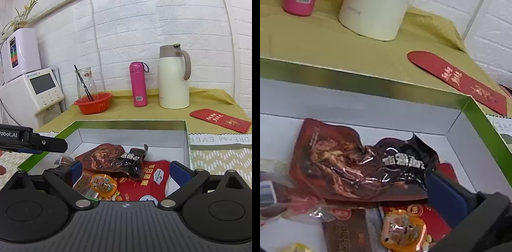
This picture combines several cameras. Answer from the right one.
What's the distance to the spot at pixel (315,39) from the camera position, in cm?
Approximately 49.1 cm.
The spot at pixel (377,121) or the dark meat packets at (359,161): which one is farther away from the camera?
It would be the spot at pixel (377,121).
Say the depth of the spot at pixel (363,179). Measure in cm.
It's about 26.1 cm away.
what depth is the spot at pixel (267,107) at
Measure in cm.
Estimated at 29.3 cm.
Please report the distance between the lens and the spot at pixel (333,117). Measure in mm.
Estimated at 325 mm.
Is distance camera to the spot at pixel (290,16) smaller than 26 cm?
no
